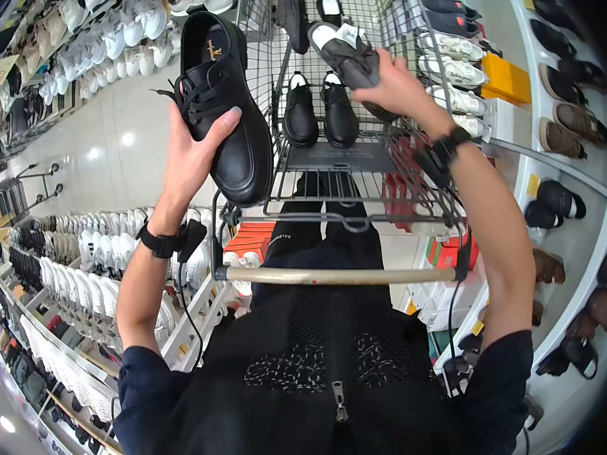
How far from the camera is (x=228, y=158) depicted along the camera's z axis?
0.883ft

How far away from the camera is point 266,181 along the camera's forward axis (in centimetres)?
30.0

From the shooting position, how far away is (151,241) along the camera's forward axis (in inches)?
10.48

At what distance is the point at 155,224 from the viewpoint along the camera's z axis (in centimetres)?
25.9

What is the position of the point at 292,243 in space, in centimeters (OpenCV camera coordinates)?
(-2.9, 4.3, 61.3)

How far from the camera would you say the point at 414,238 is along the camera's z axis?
5.623ft

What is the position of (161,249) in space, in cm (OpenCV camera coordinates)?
(-19.3, 3.1, 27.5)

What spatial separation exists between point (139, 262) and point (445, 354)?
1407 mm

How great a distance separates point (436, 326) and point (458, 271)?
1088mm

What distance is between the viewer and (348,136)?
60.6cm

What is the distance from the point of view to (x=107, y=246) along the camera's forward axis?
1063 millimetres

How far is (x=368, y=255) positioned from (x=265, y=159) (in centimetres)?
39.1

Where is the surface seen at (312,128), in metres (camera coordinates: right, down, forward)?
(0.030, -0.274, 0.609)

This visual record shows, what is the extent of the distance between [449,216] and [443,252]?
3.217 ft

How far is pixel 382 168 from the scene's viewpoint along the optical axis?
0.53 meters

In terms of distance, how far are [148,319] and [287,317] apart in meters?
0.22

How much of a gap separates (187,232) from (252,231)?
98.0 cm

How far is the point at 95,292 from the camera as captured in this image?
2.130 feet
